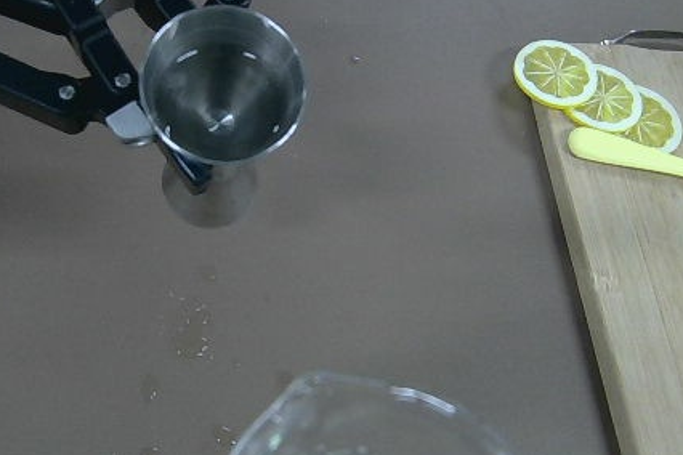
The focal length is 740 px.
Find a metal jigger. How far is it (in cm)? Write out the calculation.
Pixel: (222, 87)
Opposite edges: (155, 130), (304, 93)
Size in the image = sqrt((304 - 155)^2 + (130 - 93)^2) = 154 px
Real size: about 4.5 cm
Depth = focal length * real size / size in the image = 740 * 4.5 / 154 = 21.6 cm
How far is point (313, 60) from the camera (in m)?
0.53
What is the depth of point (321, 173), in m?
0.49
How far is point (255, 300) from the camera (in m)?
0.45
